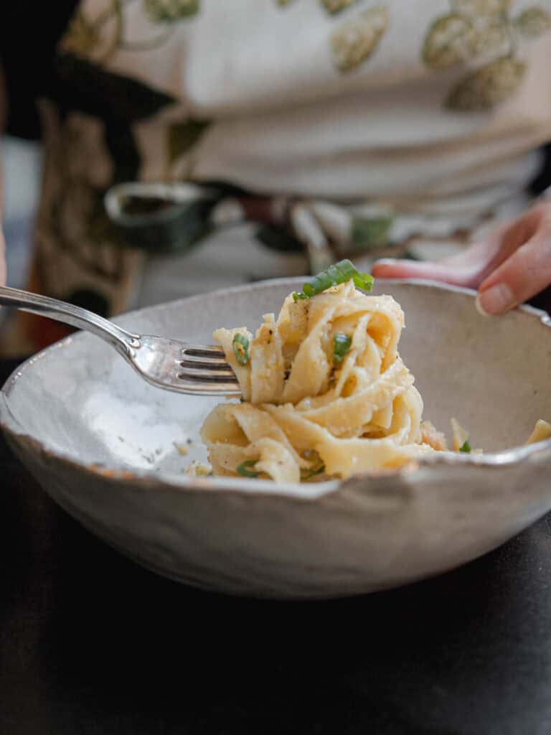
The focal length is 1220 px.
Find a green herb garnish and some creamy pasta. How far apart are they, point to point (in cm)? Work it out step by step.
Green herb garnish: at (335, 280), depth ≈ 48.4 cm
Creamy pasta: at (320, 392), depth ≈ 48.0 cm
Gap in the image plane ≈ 4.5 cm
Depth gap = 48.4 − 48.0 = 0.4 cm
Straight-line distance = √(gap in the image plane² + depth gap²) = √(4.5² + 0.4²) = 4.5 cm
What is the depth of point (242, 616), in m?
0.422
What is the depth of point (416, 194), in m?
0.731
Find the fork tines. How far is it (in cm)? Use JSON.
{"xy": [206, 366], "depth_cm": 49.7}
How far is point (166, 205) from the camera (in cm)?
71.7
